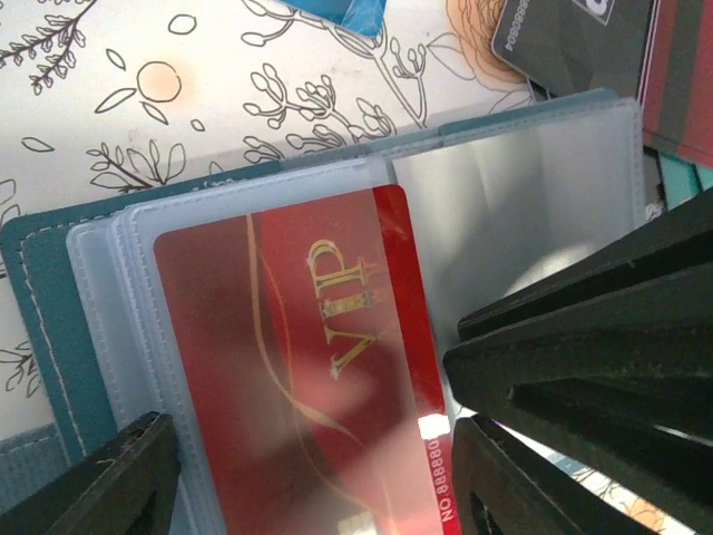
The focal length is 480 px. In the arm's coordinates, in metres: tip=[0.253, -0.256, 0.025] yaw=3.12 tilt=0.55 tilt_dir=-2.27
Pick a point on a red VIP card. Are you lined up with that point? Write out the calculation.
Red VIP card: at (293, 284)
Spot straight below the gripper: (306, 430)
Gap right in the image ≈ -0.004 m
Gap up in the image ≈ 0.031 m
Image right, in the arm's axes = (cos(yaw), sin(yaw)) = (cos(3.12), sin(3.12)) = (-1.000, 0.022)
Image up, in the arm's axes = (-sin(yaw), cos(yaw)) = (-0.022, -1.000)
Move = gap right × image right + gap up × image up = -0.004 × (-1.000, 0.022) + 0.031 × (-0.022, -1.000) = (0.003, -0.031) m
Goal = tip + move = (0.253, -0.256) + (0.003, -0.031) = (0.256, -0.287) m
Length of the move = √(0.003² + (-0.031)²) = 0.031 m
Lined up (within 0.02 m)? 0.031 ≥ 0.02, so no
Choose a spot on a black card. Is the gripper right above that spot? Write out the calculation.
Black card: at (572, 41)
Spot straight below the gripper: (306, 430)
Gap right in the image ≈ 0.085 m
Gap up in the image ≈ 0.098 m
Image right, in the arm's axes = (cos(yaw), sin(yaw)) = (cos(3.12), sin(3.12)) = (-1.000, 0.022)
Image up, in the arm's axes = (-sin(yaw), cos(yaw)) = (-0.022, -1.000)
Move = gap right × image right + gap up × image up = 0.085 × (-1.000, 0.022) + 0.098 × (-0.022, -1.000) = (-0.087, -0.096) m
Goal = tip + move = (0.253, -0.256) + (-0.087, -0.096) = (0.166, -0.352) m
Length of the move = √((-0.087)² + (-0.096)²) = 0.130 m
Lined up (within 0.02 m)? 0.130 ≥ 0.02, so no
